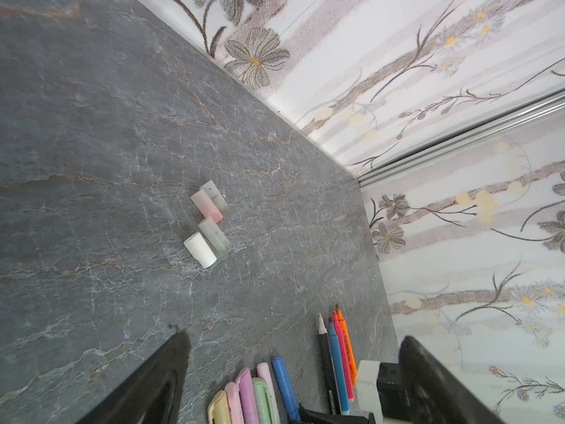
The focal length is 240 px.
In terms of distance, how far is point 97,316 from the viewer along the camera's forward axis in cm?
16.3

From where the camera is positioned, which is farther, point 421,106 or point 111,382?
point 421,106

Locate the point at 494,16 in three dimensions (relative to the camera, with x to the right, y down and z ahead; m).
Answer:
(0.372, -0.323, 0.396)

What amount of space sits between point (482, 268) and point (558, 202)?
0.748 feet

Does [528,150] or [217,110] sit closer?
[217,110]

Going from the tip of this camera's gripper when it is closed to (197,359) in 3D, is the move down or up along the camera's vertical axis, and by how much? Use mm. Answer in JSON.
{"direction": "down", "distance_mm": 69}

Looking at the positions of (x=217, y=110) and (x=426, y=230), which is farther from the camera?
(x=426, y=230)

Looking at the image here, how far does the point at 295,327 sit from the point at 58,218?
10.64 inches

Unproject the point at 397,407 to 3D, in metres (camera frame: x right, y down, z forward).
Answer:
(0.090, 0.142, 0.182)

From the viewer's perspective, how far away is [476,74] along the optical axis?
0.509m

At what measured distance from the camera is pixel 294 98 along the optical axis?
486 millimetres

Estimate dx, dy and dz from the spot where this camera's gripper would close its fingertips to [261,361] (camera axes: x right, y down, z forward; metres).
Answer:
(-0.027, 0.103, 0.164)

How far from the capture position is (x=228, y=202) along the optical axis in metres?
0.288

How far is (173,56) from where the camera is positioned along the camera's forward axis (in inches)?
11.17

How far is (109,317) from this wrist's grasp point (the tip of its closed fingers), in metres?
0.143

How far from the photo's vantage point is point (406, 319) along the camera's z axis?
726 mm

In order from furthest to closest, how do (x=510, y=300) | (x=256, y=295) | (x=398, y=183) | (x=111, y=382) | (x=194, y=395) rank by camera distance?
(x=398, y=183), (x=510, y=300), (x=256, y=295), (x=194, y=395), (x=111, y=382)

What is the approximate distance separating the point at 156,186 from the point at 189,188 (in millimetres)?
34

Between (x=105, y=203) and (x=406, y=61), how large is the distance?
53.9cm

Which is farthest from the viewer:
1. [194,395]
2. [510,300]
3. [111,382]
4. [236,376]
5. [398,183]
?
[398,183]

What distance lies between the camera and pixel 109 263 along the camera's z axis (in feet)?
0.581

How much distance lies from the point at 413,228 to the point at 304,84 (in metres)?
0.560

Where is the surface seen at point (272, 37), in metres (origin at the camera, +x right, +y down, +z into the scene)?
(-0.014, -0.257, 0.370)

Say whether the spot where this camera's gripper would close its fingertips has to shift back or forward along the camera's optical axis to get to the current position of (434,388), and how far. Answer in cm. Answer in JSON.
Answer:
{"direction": "back", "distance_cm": 2.6}

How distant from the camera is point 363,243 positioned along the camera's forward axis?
0.651 m

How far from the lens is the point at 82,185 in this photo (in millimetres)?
177

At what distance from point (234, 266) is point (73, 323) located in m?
0.138
